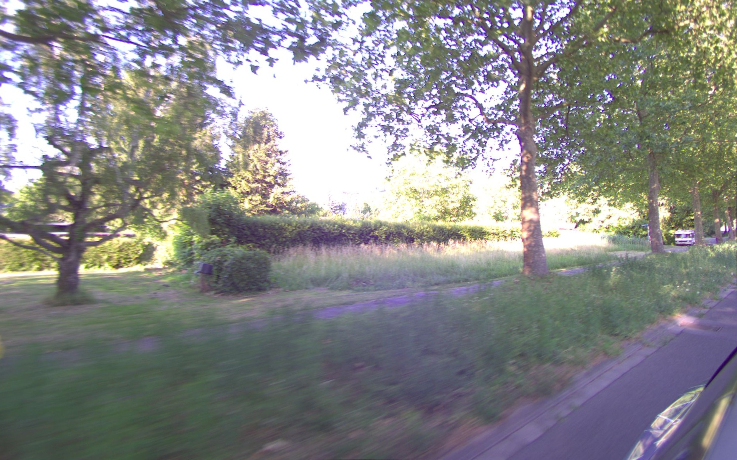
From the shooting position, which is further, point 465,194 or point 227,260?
point 465,194

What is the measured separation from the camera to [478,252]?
23.6 meters

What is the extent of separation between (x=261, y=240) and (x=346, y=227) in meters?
5.61

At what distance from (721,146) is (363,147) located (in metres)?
22.2

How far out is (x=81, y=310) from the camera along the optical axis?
1101 cm

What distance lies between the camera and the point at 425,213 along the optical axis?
108 ft

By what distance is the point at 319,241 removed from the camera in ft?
75.7

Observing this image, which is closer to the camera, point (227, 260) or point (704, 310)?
point (704, 310)

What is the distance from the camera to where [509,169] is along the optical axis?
16.3 meters

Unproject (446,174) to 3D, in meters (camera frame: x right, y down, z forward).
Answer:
(7.50, -4.48, 34.41)

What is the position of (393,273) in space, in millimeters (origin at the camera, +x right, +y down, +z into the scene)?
(1292, 2006, 16640)

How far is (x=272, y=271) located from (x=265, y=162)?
2548 cm

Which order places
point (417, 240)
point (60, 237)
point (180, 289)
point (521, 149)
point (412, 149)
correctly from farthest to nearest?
point (417, 240) → point (412, 149) → point (180, 289) → point (60, 237) → point (521, 149)

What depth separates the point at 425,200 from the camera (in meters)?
34.2

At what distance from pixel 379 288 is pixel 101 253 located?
15.6 metres

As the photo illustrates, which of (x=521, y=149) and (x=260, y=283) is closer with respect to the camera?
(x=521, y=149)

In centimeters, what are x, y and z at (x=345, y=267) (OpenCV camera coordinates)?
(-82, 181, 1720)

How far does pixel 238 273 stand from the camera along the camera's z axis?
14125 millimetres

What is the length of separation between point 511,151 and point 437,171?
18.6 metres

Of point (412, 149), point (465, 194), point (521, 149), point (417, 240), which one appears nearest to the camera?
point (521, 149)

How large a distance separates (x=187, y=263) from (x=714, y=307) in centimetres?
2111

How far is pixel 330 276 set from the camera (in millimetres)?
16448

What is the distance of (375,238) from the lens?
25705 millimetres
